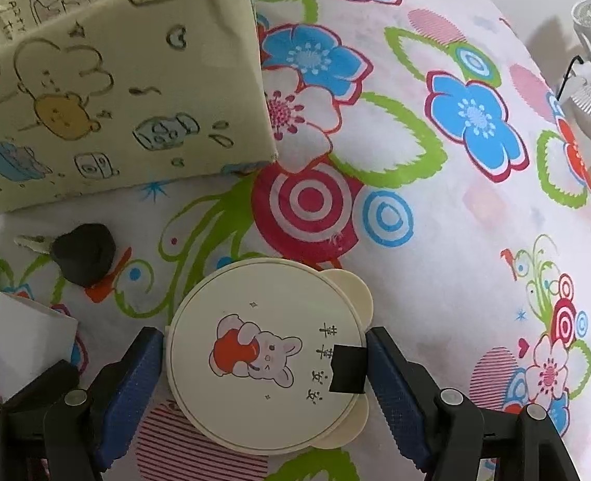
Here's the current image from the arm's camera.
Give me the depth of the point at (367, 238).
About 141 mm.
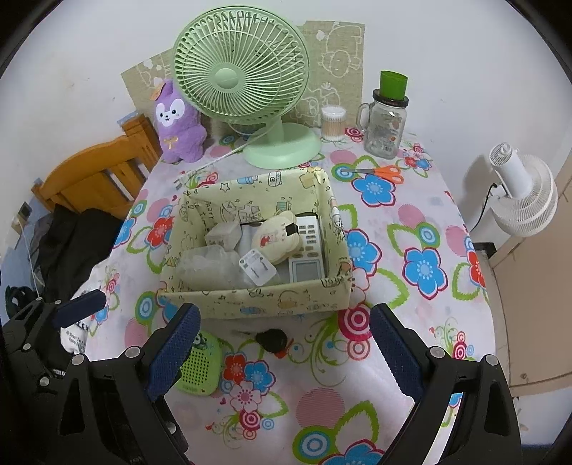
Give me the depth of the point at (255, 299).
About 194 mm.
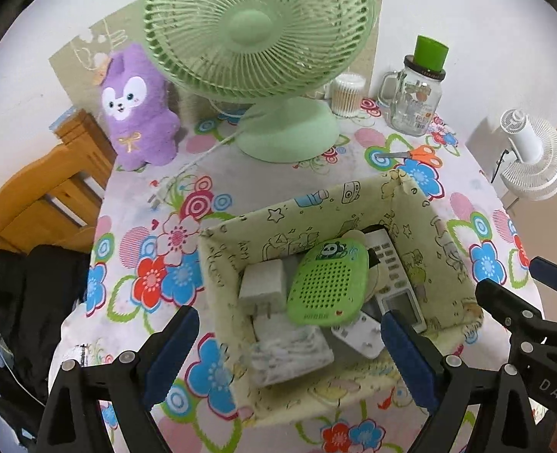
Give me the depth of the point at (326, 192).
About 185 mm.
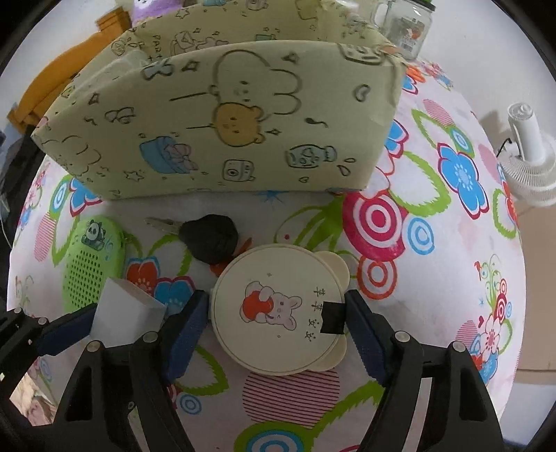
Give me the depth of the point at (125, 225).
About 132 mm.
